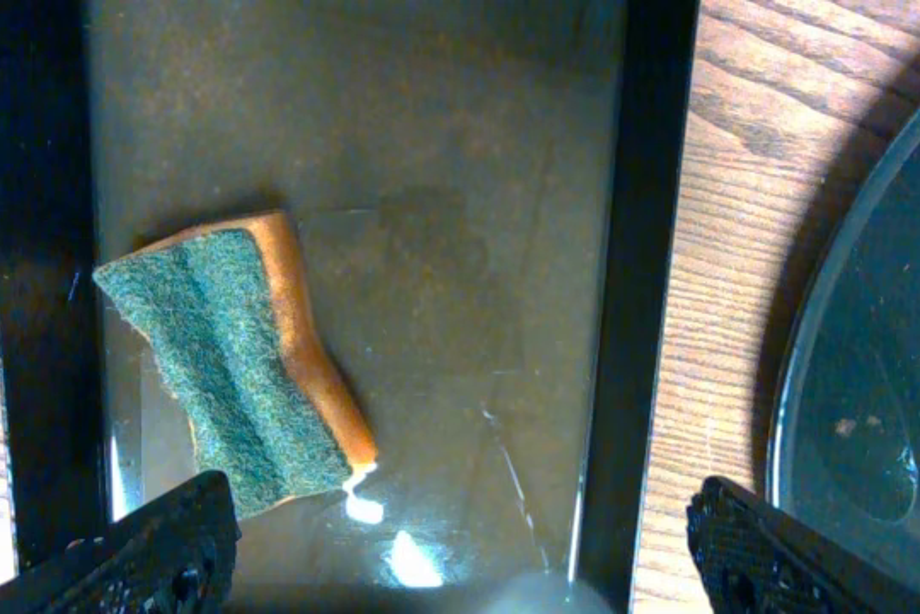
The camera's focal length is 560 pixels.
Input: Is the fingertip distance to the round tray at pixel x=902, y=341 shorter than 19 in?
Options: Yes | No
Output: Yes
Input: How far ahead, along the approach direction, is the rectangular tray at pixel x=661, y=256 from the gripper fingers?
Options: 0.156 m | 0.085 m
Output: 0.085 m
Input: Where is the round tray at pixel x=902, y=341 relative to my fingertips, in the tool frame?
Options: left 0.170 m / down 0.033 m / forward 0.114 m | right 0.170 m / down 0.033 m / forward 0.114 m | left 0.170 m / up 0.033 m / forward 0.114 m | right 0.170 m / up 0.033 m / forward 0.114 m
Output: right 0.170 m / down 0.033 m / forward 0.114 m
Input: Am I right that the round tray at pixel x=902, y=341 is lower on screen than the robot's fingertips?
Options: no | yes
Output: no
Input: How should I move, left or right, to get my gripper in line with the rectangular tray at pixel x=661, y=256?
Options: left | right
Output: right
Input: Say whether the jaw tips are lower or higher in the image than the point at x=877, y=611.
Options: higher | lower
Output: higher
